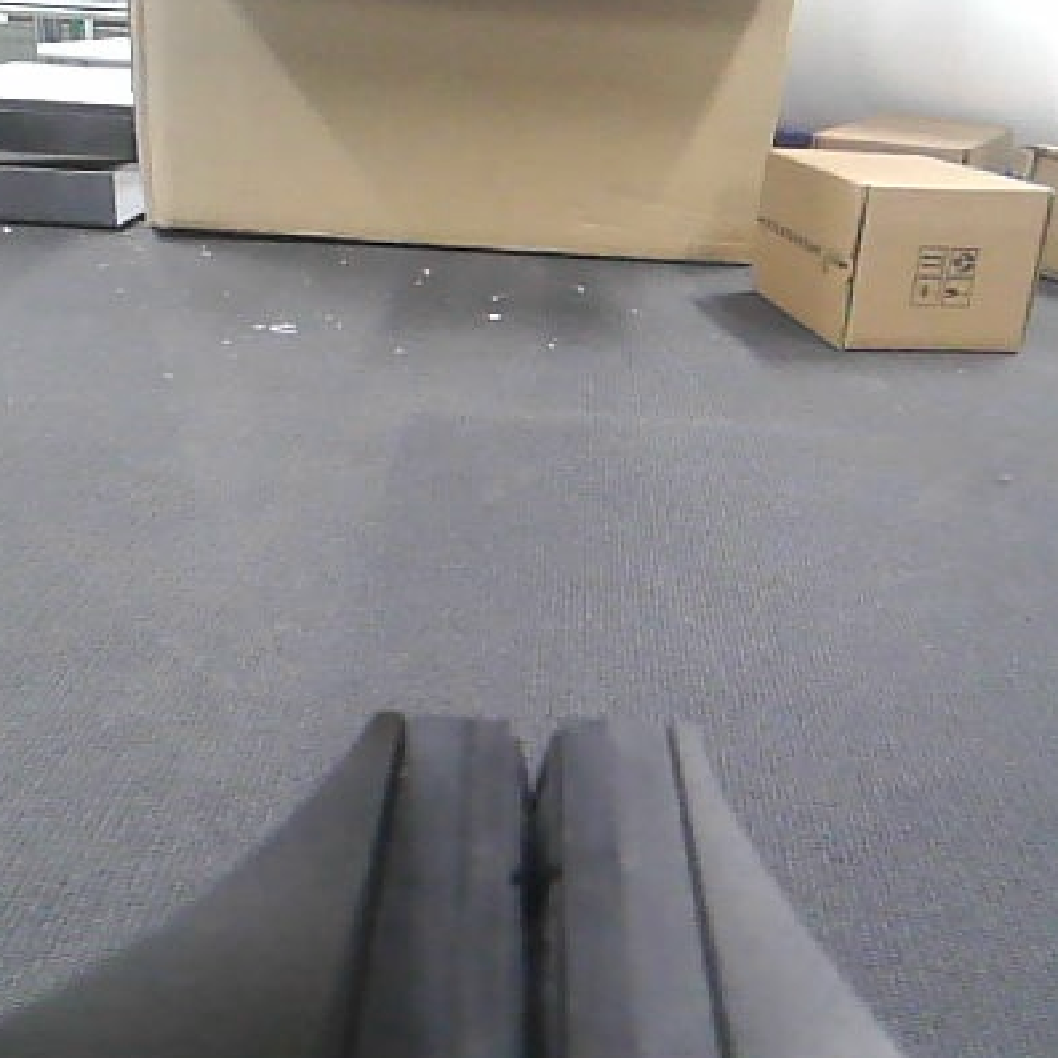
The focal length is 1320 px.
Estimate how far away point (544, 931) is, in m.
0.09
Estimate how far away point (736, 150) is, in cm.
92.4
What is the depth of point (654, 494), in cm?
54.2
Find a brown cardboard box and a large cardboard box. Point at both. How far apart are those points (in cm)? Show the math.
Brown cardboard box: at (995, 139), depth ≈ 97.2 cm
Large cardboard box: at (574, 99), depth ≈ 90.4 cm
Gap across the image ≈ 31.2 cm
Depth gap = 97.2 - 90.4 = 6.8 cm
Straight-line distance = √(gap across the image² + depth gap²) = √(31.2² + 6.8²) = 31.9 cm
